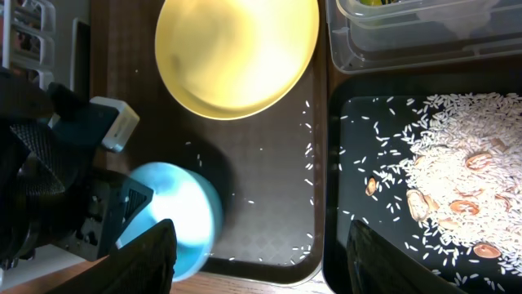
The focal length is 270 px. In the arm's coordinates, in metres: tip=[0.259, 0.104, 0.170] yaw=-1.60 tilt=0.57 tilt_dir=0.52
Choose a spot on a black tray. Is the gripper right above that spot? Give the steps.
Black tray: pixel (351, 135)
Going straight down, the gripper lands at: (315, 189)
Gap right in the picture ≈ 0.033 m
Gap up in the picture ≈ 0.053 m
Picture right, in the arm's axes = (cos(yaw), sin(yaw)) = (cos(-1.60), sin(-1.60)) = (-0.029, -1.000)
Picture up, in the arm's axes = (-sin(yaw), cos(yaw)) = (1.000, -0.029)
Move = gap right · picture right + gap up · picture up = 0.033 · (-0.029, -1.000) + 0.053 · (1.000, -0.029) = (0.052, -0.035) m
Goal = tip + move = (0.259, 0.104) + (0.052, -0.035) = (0.311, 0.069) m
Distance to move = √(0.052² + (-0.035)²) = 0.063 m
Lined up (within 0.02 m)? 0.063 ≥ 0.02, so no
